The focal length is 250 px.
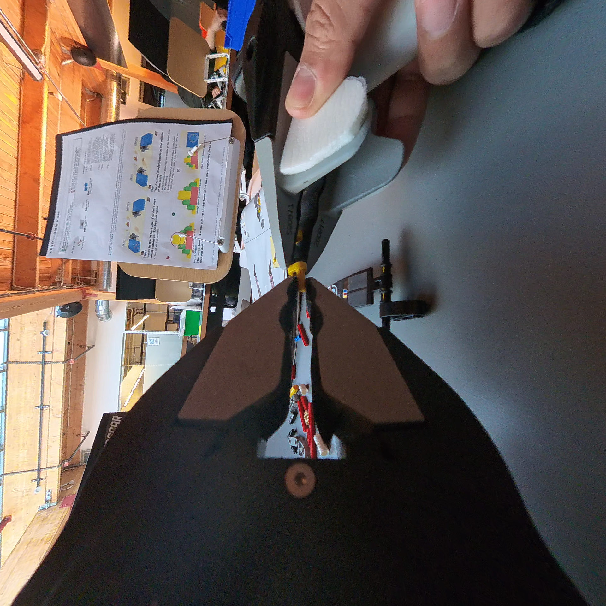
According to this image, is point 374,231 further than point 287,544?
Yes

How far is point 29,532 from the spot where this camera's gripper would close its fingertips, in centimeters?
808.5

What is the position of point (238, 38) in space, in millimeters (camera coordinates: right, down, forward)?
(-121, -492, 472)

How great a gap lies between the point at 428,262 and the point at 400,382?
8.8 cm

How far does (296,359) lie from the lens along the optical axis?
0.291 meters

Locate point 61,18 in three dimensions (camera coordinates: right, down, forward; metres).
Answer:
(-4.191, -4.923, 4.404)

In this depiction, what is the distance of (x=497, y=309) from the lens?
0.346ft

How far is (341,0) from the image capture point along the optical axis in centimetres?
9.3

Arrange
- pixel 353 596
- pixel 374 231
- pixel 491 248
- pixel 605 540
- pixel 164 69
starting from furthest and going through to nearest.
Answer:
pixel 164 69
pixel 374 231
pixel 491 248
pixel 605 540
pixel 353 596

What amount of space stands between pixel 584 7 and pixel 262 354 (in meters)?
0.164

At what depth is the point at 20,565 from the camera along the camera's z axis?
4184mm

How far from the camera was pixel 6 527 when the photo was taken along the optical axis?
4755mm

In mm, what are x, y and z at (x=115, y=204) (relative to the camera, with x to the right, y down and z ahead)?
(-380, -199, 517)

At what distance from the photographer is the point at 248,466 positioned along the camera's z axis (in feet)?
0.171

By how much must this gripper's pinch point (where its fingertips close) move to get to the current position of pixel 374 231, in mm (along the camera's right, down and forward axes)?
(52, -37, 33)

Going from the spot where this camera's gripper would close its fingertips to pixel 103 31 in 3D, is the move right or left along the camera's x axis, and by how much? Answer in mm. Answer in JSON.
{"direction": "left", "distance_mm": 3641}

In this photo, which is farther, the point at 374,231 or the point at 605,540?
the point at 374,231

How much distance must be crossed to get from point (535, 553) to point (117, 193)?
2.250ft

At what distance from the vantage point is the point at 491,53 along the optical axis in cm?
11.7

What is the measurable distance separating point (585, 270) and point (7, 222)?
6197 millimetres

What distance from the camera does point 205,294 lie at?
1635mm

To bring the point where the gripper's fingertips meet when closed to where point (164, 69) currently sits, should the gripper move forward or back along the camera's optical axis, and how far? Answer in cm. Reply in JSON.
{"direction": "forward", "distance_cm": 134.9}

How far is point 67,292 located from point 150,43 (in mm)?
4947

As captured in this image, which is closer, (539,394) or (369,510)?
(369,510)

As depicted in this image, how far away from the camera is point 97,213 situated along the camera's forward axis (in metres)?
0.531

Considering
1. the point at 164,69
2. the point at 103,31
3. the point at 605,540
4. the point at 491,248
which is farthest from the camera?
the point at 103,31

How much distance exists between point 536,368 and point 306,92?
0.141m
